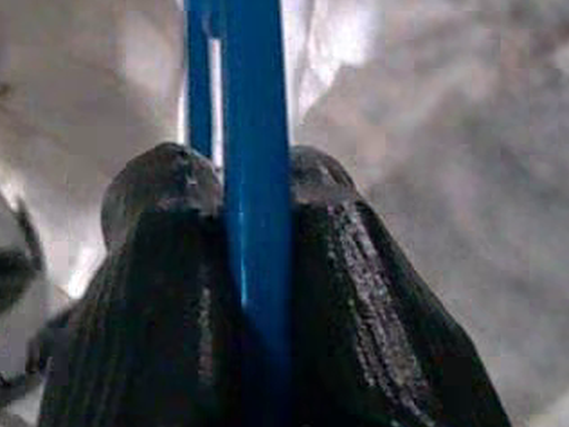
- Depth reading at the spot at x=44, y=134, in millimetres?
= 837
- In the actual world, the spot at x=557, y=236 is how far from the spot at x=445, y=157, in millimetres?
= 140
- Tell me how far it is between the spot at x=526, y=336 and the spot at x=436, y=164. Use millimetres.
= 199
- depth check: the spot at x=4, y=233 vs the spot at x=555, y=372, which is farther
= spot at x=555, y=372
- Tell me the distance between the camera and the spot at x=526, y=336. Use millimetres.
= 795
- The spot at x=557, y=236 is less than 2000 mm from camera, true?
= Yes
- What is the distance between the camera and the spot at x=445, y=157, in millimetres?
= 848
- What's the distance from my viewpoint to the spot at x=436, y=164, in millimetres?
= 845
